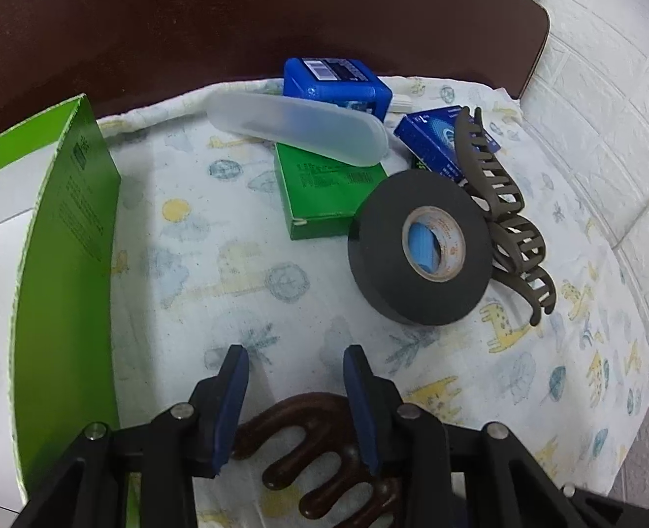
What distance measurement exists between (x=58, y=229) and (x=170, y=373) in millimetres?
76

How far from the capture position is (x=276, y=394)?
0.379ft

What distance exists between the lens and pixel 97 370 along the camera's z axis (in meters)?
0.090

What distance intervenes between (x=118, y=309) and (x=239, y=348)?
6.7 centimetres

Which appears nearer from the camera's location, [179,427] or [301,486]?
[179,427]

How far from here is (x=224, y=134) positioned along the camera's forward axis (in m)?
0.189

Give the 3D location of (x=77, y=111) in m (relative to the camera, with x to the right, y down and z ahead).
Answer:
(-0.115, -0.076, 0.093)

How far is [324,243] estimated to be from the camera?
0.156 m

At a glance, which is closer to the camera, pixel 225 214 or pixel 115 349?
pixel 115 349

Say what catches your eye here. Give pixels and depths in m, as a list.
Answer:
- black tape roll (422, 252): 0.145 m
- giraffe-print cloth (210, 262): 0.141 m
- small green box (323, 202): 0.146 m
- green-walled box (67, 262): 0.084 m
- frosted case (299, 128): 0.150 m

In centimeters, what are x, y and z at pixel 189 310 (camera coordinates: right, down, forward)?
(-6.1, 2.1, 12.7)

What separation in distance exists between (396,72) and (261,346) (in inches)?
10.00

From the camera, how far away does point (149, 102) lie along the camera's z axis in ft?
0.546

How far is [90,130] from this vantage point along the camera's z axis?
11.0cm

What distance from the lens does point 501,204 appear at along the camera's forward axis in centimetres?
13.8

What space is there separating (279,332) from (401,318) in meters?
0.054

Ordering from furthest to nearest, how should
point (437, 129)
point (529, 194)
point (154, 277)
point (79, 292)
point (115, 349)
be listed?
point (529, 194) > point (437, 129) > point (154, 277) > point (115, 349) > point (79, 292)

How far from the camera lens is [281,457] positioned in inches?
4.02
